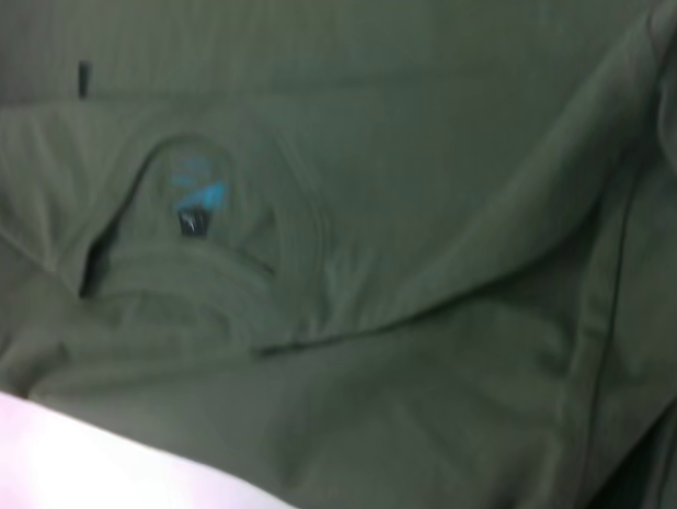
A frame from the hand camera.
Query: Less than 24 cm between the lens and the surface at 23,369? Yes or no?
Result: no
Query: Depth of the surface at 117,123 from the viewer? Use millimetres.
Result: 398 mm
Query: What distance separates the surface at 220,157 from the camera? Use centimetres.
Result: 34.6 cm
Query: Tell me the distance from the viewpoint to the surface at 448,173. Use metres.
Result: 0.267 m
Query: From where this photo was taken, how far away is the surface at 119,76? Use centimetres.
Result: 41.4 cm
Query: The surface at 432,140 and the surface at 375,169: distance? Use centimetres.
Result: 2.8 cm
